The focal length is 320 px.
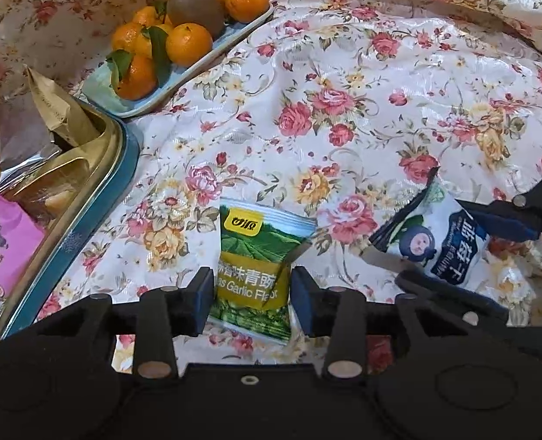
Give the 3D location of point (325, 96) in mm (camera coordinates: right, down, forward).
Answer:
(40, -86, 214)

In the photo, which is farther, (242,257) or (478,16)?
(478,16)

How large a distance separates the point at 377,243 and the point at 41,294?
220 mm

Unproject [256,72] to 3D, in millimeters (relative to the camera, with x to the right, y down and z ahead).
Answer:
(-10, -109, 222)

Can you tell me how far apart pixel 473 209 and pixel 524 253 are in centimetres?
5.2

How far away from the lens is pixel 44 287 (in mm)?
184

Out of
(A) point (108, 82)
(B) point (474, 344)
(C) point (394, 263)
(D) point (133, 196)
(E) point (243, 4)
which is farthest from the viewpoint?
(A) point (108, 82)

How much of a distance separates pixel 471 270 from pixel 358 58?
0.589 ft

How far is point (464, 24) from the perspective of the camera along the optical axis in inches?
8.54

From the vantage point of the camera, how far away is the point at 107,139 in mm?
206

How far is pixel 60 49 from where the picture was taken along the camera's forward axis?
25.0cm

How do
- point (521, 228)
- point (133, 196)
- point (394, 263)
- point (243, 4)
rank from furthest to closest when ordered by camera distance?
point (243, 4)
point (133, 196)
point (394, 263)
point (521, 228)

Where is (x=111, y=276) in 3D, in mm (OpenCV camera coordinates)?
(-103, 38, 189)

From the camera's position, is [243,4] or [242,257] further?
[243,4]

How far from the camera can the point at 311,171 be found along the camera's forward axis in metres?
0.197

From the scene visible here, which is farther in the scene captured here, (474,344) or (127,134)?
(127,134)

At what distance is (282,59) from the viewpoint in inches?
8.65

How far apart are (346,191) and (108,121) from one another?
0.177m

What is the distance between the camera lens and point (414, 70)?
21.0cm

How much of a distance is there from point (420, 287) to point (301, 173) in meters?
0.099

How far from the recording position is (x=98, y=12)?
25.2 centimetres

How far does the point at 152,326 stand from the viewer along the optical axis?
0.076 metres

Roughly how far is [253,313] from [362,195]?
0.091 meters
